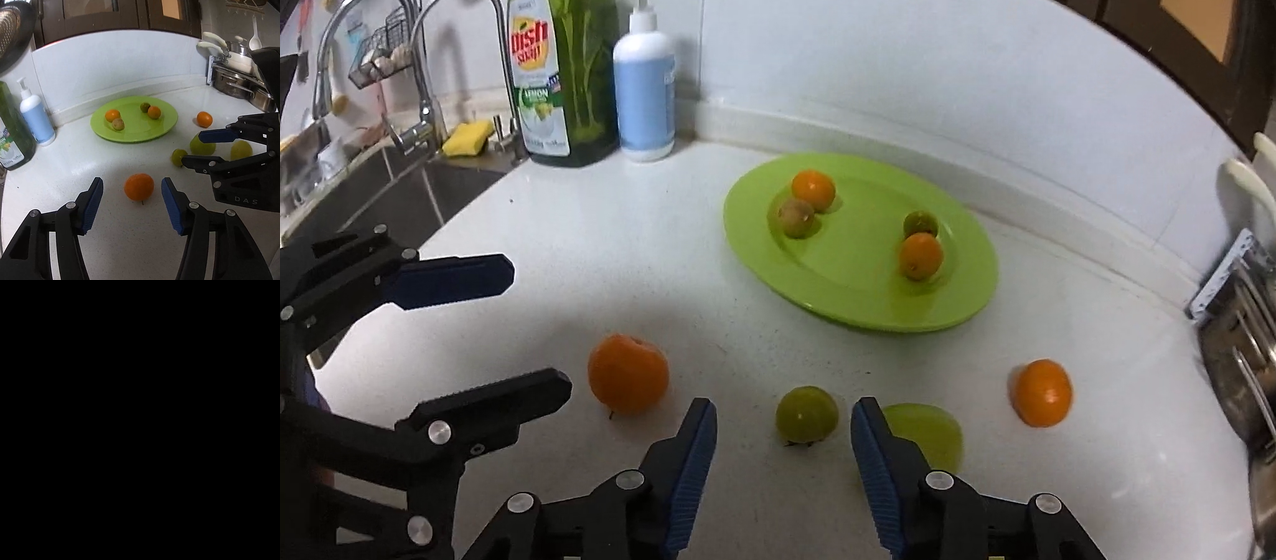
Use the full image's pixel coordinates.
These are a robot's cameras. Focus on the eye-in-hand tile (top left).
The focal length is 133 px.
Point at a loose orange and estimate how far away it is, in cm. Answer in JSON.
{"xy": [139, 186], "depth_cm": 16.1}
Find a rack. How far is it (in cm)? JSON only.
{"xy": [210, 70], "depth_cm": 49.8}
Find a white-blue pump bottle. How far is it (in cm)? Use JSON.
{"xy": [35, 114], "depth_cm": 24.0}
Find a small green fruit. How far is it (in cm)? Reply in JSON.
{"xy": [178, 156], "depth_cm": 20.9}
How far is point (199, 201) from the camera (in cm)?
16.6
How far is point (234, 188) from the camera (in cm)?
7.2
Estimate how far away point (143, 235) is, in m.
0.142
